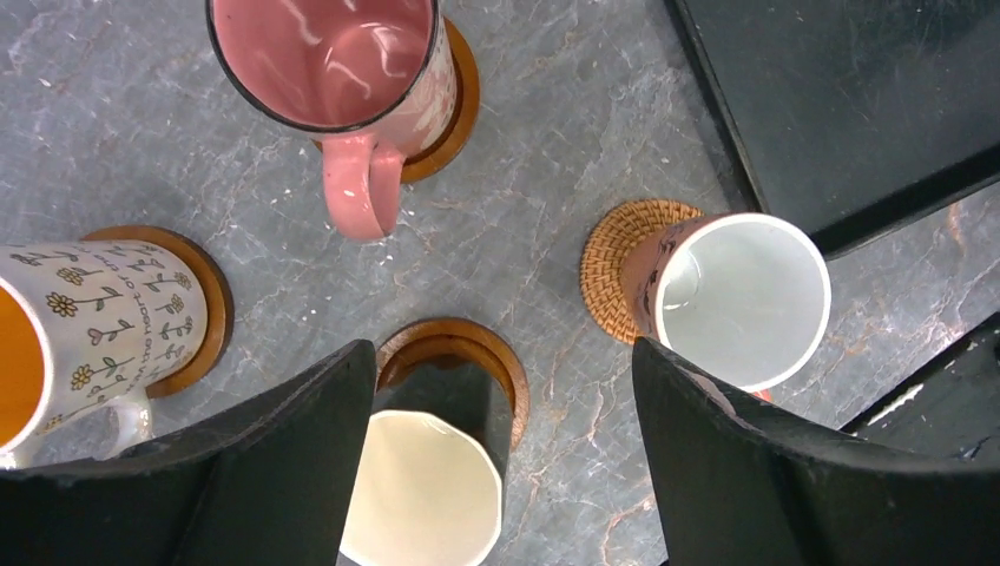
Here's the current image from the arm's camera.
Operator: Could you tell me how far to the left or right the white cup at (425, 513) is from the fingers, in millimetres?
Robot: Left: 35mm.
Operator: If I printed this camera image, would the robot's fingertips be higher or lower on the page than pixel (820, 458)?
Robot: Higher.
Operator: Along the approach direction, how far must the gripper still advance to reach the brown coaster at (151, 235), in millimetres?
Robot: 139mm.
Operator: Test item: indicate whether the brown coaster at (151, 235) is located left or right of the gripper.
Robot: Left.
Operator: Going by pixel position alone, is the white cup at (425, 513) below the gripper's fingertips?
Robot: Yes.
